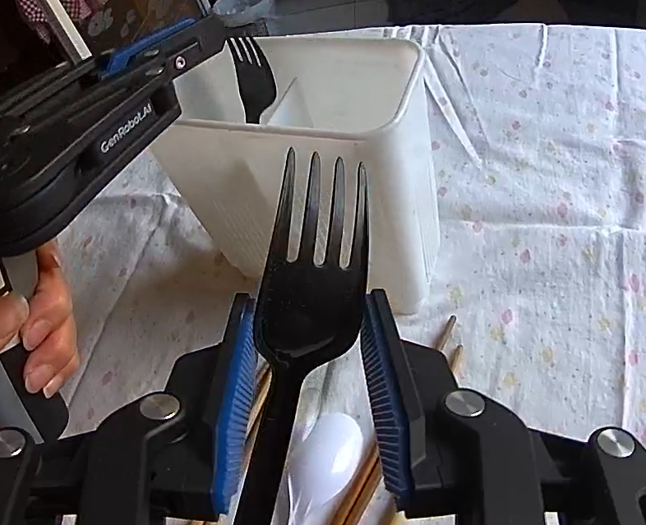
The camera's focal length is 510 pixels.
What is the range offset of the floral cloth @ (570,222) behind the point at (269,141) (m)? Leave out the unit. 0.109
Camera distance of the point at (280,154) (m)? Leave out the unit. 0.204
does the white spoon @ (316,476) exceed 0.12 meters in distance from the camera Yes.
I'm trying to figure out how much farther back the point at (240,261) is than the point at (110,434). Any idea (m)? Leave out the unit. 0.256
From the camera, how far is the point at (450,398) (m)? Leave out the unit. 0.085
